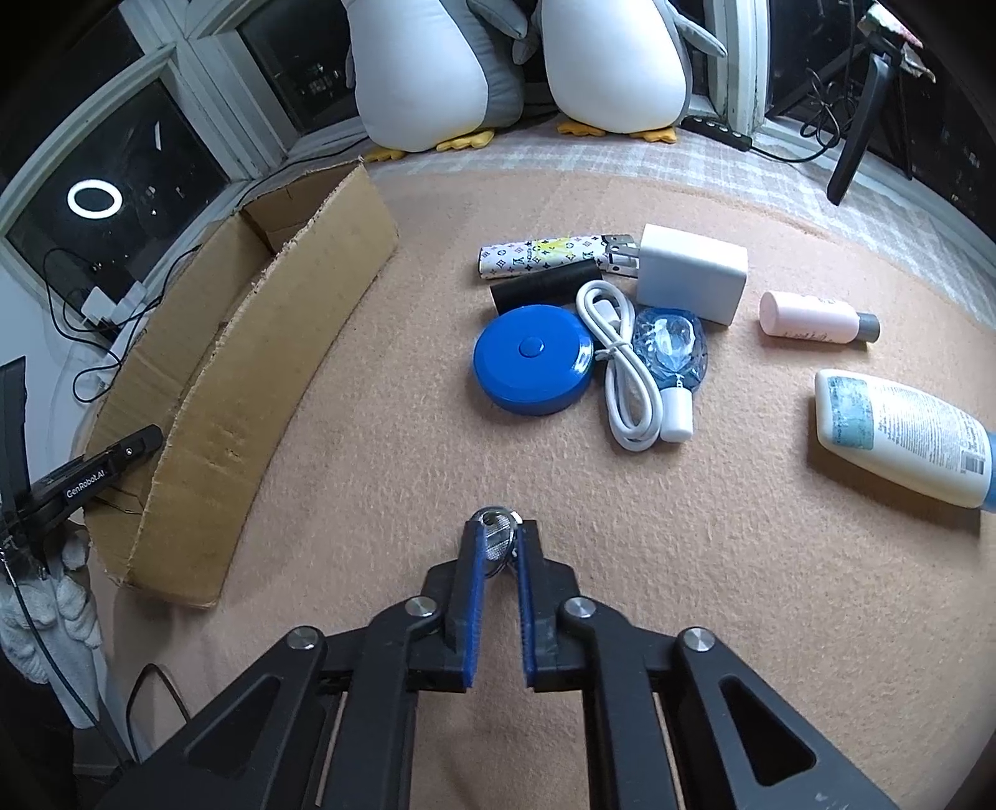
<question>How much jaw opening does the round blue tape measure require (m)?</question>
<answer>0.049 metres.</answer>
<question>How much distance separates the camera from the cardboard box (m)?</question>
<answer>0.130 metres.</answer>
<question>How much distance lies between the round blue tape measure at pixel (534, 356) and the white bottle at pixel (786, 313), point to point (m)?</question>
<answer>0.114 metres.</answer>
